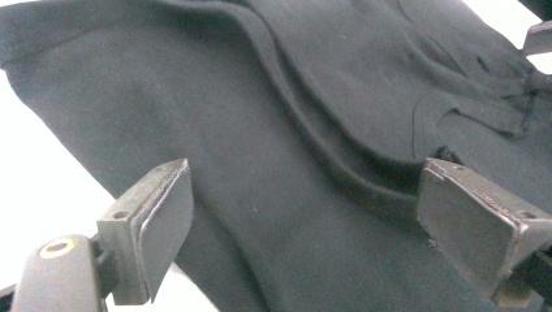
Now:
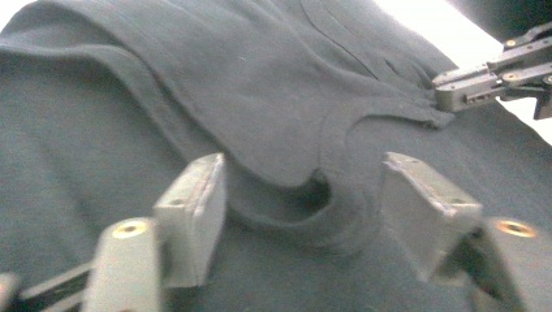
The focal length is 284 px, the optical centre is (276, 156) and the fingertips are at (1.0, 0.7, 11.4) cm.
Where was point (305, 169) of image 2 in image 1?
[400, 153]
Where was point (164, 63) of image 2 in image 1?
[284, 29]
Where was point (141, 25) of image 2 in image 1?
out of view
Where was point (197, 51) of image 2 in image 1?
[309, 23]
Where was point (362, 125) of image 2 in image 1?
[449, 119]
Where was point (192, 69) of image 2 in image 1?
[303, 39]
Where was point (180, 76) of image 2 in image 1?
[294, 43]
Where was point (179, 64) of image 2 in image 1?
[294, 33]
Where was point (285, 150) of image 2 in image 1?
[382, 131]
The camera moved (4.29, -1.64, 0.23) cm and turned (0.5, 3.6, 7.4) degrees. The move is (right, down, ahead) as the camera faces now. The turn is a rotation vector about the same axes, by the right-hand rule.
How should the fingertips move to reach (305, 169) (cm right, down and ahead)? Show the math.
In image 1: (400, 153)
Lens distortion: small
Corrected for the turn = (400, 153) rotated by (-0.5, -3.6, -7.4) degrees = (378, 141)
Parallax in x = 378 − 305 = 73 px
Pixels from centre = 378 − 276 = 102 px
Depth = (focal length × move right − pixels from centre × move ahead) ÷ parallax = (284 × 4.29 − 102 × 0.23) ÷ 73 = (1218.36 − 23.46) ÷ 73 = 1194.9 ÷ 73 = 16.4 cm
Right of the camera = (x − centre x) × depth ÷ focal length = (305 − 276) × 16.4 ÷ 284 = 1.7 cm
Down from the camera = (y − centre y) × depth ÷ focal length = (169 − 156) × 16.4 ÷ 284 = 0.8 cm
From the fingertips = (right, down, depth) − fingertips = (1.7, 0.8, 16.4) − (1.0, 0.7, 11.4) = (0.7, 0.1, 5.0) cm
Would closing now pinch that exact spot? no
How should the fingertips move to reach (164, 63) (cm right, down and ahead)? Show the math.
In image 1: (284, 29)
Lens distortion: small
Corrected for the turn = (284, 29) rotated by (-0.5, -3.6, -7.4) degrees = (250, 33)
Parallax in x = 250 − 164 = 86 px
Pixels from centre = 250 − 276 = -26 px
Depth = (focal length × move right − pixels from centre × move ahead) ÷ parallax = (284 × 4.29 − (-26) × 0.23) ÷ 86 = (1218.36 − (-5.98)) ÷ 86 = 1224.34 ÷ 86 = 14.2 cm
Right of the camera = (x − centre x) × depth ÷ focal length = (164 − 276) × 14.2 ÷ 284 = -5.6 cm
Down from the camera = (y − centre y) × depth ÷ focal length = (63 − 156) × 14.2 ÷ 284 = -4.6 cm
From the fingertips = (right, down, depth) − fingertips = (-5.6, -4.6, 14.2) − (1.0, 0.7, 11.4) = (-6.6, -5.3, 2.8) cm
Would closing now pinch that exact spot? no
